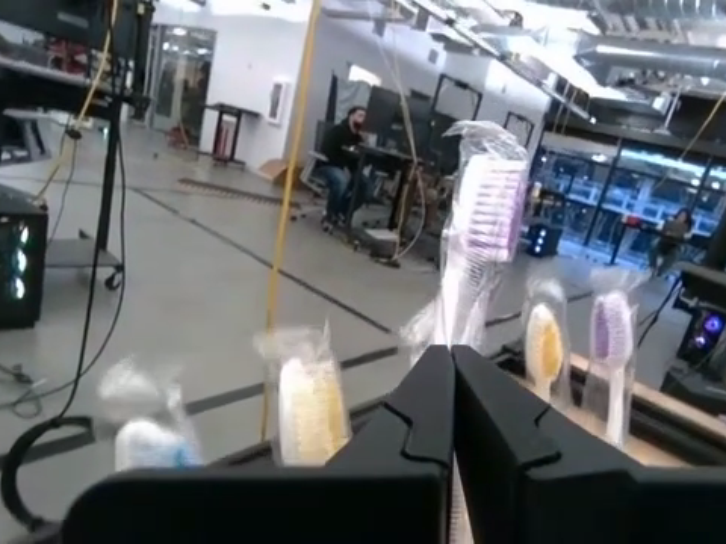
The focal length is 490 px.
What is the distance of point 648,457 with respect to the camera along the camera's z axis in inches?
17.84

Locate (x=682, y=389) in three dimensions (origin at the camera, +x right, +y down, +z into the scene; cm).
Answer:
(168.4, 61.7, 243.3)

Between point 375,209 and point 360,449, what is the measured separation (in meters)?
4.75

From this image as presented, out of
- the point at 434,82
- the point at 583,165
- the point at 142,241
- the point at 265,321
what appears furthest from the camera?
the point at 434,82

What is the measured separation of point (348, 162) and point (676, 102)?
130.62 inches

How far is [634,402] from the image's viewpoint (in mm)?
533

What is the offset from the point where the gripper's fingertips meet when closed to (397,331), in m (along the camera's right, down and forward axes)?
(0.182, 0.324, 2.718)

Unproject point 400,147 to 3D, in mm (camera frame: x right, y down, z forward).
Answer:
(337, -1113, 4371)

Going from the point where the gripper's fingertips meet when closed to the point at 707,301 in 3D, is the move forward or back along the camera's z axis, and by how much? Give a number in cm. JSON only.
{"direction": "forward", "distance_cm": 84.6}

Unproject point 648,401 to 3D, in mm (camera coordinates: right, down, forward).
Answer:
(331, 150, 541)

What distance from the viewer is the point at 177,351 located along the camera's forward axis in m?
2.10

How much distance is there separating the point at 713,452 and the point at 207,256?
320.5 cm

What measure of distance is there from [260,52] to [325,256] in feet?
10.02

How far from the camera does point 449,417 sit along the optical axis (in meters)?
0.07

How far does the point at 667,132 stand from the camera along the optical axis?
4631mm

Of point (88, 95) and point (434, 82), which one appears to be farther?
point (434, 82)

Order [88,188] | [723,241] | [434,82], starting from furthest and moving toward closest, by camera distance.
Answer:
[434,82] > [88,188] > [723,241]

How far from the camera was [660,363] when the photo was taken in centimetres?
323.3

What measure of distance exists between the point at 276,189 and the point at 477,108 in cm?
240.4

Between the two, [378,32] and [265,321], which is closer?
[265,321]

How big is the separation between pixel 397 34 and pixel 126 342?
4.57 meters

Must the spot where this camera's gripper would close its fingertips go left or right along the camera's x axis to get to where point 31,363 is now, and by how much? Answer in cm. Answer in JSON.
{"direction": "left", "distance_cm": 119.0}

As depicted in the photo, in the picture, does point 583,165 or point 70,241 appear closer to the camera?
point 70,241

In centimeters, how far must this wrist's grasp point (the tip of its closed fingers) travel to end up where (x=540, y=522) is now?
5.6

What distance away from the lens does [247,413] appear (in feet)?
5.88

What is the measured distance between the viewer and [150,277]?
2781 mm

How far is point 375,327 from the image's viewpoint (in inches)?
111.59
